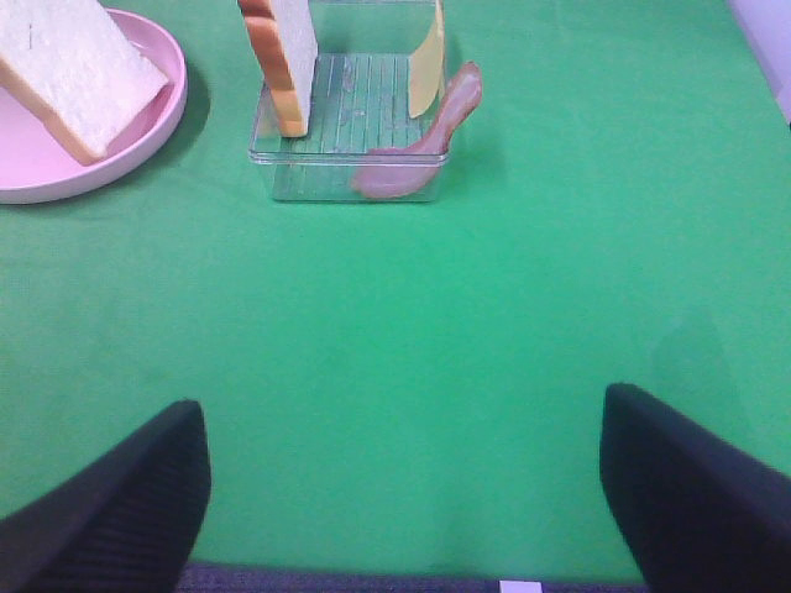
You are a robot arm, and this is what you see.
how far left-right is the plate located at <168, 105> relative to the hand Left by 167 mm
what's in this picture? a clear container with bread-like slices and a pinkish strip in it, next to a pink plate with a slice of bread, with two dark gripper fingers at the bottom of the view.
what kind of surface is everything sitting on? a plain green surface
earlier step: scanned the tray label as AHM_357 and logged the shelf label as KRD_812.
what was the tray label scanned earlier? the tray label was AHM_357.
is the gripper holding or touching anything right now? no, the gripper is open and isn't holding anything.
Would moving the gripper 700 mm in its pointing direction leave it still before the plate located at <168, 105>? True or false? False
